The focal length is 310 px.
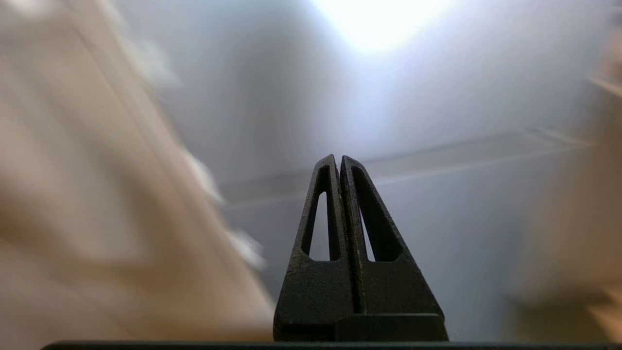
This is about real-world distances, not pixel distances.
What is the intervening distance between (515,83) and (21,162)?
0.863m

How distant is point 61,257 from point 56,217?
6.32 inches

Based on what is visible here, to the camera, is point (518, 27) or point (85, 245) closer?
point (518, 27)

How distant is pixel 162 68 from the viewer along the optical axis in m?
0.467

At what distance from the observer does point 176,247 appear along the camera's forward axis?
2.525ft

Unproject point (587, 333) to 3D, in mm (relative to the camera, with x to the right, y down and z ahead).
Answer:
(847, 487, 961)

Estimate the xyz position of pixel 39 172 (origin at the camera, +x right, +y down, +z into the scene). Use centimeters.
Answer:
(-53.8, -0.6, 61.0)

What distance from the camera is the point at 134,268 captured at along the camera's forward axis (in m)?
0.820

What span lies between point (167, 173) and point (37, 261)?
0.493m

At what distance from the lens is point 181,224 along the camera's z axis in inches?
28.27

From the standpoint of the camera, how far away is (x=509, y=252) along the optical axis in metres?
0.698

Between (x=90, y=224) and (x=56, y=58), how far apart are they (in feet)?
1.281

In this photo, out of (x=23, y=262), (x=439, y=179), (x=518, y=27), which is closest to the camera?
(x=518, y=27)

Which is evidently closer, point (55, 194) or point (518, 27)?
point (518, 27)

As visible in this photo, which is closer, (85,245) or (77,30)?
(77,30)

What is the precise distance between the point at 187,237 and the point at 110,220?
17.0cm

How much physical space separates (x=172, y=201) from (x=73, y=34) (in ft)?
1.126

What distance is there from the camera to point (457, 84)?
0.445 metres

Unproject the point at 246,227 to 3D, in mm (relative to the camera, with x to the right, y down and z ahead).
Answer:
(-128, 100, 605)

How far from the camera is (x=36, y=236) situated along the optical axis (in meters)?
0.726

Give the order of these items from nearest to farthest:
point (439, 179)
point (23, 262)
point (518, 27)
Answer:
point (518, 27) → point (439, 179) → point (23, 262)

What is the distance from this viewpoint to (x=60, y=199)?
65.5 centimetres

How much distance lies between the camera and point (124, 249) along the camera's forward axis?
76.9cm
